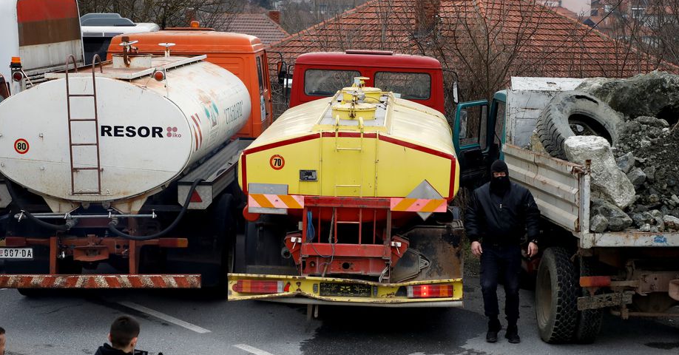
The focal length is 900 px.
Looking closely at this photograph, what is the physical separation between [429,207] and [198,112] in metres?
2.53

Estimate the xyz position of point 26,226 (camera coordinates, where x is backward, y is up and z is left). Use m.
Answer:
(-8.70, -0.48, 3.04)

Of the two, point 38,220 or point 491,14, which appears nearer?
point 38,220

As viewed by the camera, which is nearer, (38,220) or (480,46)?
(38,220)

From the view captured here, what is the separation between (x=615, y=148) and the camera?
8377 mm

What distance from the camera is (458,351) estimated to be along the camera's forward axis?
808 cm

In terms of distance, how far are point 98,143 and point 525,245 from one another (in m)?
4.39

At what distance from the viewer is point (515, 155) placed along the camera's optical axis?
9.40 m

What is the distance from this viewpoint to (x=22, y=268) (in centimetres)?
872

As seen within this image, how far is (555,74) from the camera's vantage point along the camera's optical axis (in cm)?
1430

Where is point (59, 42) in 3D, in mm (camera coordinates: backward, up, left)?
(-12989, 1951, 4047)

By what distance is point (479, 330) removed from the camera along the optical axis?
877 cm

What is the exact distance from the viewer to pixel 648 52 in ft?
49.5

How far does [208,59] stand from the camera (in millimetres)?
12109

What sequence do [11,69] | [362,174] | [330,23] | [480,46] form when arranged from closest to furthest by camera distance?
1. [362,174]
2. [11,69]
3. [480,46]
4. [330,23]

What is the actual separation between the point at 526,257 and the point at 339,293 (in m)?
2.38

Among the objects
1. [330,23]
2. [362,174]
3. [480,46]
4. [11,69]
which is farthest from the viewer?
[330,23]

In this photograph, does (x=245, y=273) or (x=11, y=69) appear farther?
(x=11, y=69)

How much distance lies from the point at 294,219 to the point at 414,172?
125 cm

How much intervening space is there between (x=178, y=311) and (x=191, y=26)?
6.58 metres

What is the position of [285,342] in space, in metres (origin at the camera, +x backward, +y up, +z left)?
(-8.26, -1.51, 0.49)

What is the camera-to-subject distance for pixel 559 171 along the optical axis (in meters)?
8.04

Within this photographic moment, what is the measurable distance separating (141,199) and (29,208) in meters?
1.10
